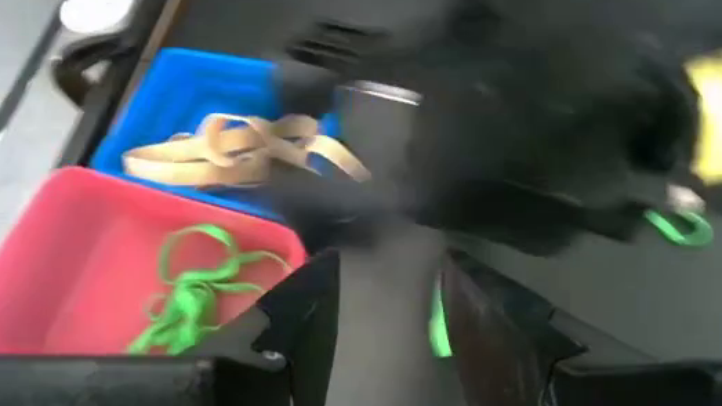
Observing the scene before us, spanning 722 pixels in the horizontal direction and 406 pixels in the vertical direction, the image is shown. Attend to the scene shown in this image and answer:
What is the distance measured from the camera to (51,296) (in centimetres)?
30.3

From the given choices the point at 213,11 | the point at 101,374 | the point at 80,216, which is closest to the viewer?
the point at 101,374

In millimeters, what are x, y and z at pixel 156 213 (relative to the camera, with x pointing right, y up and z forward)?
(-142, -7, 307)

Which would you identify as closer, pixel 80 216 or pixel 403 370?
pixel 403 370

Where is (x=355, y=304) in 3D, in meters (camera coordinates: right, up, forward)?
(-0.004, -0.066, 0.295)

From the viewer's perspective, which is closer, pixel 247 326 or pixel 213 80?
pixel 247 326

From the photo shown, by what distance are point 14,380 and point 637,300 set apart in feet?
1.028

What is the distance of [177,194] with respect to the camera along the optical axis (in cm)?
27.7

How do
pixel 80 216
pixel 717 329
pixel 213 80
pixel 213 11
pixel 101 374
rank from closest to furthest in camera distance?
1. pixel 101 374
2. pixel 717 329
3. pixel 80 216
4. pixel 213 80
5. pixel 213 11

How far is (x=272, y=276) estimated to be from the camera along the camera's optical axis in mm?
302

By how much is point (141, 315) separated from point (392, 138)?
0.220 m

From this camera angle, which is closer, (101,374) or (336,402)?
(101,374)

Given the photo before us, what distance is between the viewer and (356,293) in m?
0.298

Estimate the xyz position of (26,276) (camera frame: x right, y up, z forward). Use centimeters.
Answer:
(-21.6, -4.8, 28.4)

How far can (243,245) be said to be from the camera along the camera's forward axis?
29.9cm

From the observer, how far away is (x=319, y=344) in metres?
0.073

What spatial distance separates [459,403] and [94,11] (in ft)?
6.466

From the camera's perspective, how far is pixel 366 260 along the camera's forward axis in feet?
1.006

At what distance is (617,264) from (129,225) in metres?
0.343

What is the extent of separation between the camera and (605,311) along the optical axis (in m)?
0.275

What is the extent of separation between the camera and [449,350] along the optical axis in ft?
0.903

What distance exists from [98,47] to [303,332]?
42.6 cm

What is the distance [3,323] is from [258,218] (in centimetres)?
17.9
